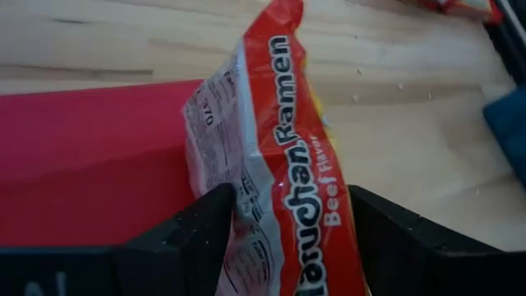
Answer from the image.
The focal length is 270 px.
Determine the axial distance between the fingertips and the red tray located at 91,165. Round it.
5 cm more.

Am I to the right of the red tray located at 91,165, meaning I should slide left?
yes

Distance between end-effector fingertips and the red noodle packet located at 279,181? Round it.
I estimate 3 cm.

